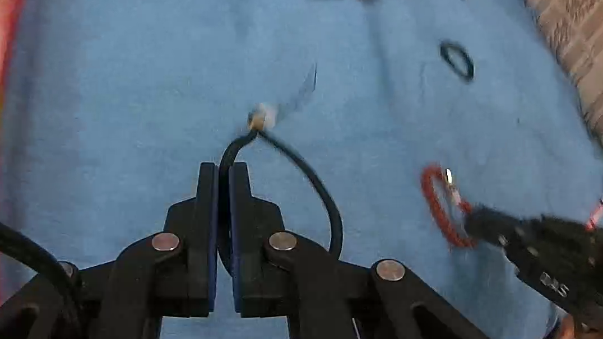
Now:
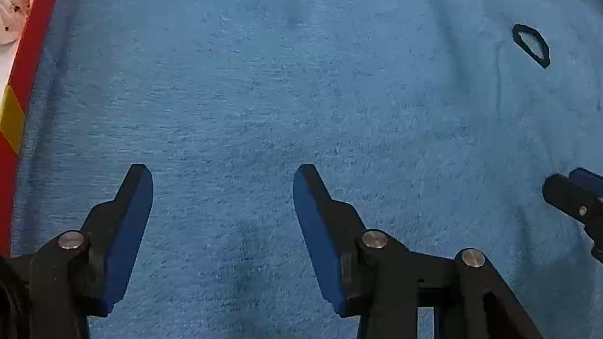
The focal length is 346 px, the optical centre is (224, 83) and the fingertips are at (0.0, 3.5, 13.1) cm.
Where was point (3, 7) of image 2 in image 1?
out of view
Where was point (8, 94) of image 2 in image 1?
out of view
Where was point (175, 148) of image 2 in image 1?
[136, 144]
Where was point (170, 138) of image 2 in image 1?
[131, 135]
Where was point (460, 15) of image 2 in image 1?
[393, 30]
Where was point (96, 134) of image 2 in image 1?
[66, 130]
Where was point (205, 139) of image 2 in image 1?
[161, 136]
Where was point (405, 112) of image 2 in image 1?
[335, 119]
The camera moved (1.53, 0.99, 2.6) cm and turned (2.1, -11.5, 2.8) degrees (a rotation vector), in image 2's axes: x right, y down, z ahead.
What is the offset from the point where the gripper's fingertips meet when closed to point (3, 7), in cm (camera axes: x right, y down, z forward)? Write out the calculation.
In image 1: out of view, so can't triangulate
Estimated depth ≈ 18.1 cm
Right of the camera ≈ -13.9 cm
Down from the camera ≈ -4.8 cm
Offset = (right, down, depth) − fingertips = (-13.9, -4.8, 18.1) − (0.0, 3.5, 13.1) = (-13.9, -8.3, 5.0) cm
Between the fingers? no
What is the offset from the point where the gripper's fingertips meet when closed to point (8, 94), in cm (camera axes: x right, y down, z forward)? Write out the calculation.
In image 1: out of view, so can't triangulate
Estimated depth ≈ 14.3 cm
Right of the camera ≈ -10.4 cm
Down from the camera ≈ 0.5 cm
Offset = (right, down, depth) − fingertips = (-10.4, 0.5, 14.3) − (0.0, 3.5, 13.1) = (-10.4, -3.0, 1.2) cm
Between the fingers? no
